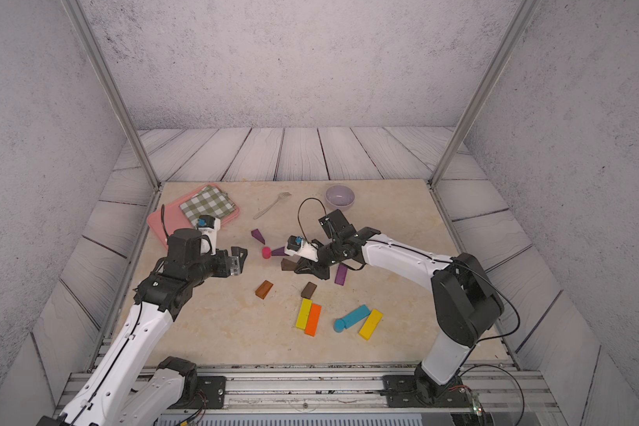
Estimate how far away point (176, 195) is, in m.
1.209
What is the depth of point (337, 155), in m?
1.177
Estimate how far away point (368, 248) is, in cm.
63.4
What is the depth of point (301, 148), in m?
1.154
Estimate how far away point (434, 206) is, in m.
1.157
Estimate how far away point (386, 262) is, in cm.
59.7
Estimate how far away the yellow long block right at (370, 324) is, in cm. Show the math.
Actual span ≈ 9.3 cm
Endpoints: (363, 338), (377, 309)
Apparent span = √((377 − 363)² + (338 − 309)²) = 32 px
Focal length ≈ 290 px
Distance = focal length × actual span ÷ apparent span = 290 × 9.3 ÷ 32 = 84.3 cm
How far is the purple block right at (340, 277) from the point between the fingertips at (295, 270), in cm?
18.0
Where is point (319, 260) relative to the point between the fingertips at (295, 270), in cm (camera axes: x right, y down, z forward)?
6.0, -4.6, -8.0
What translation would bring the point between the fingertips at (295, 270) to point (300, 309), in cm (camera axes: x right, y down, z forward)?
1.6, 11.8, 1.9
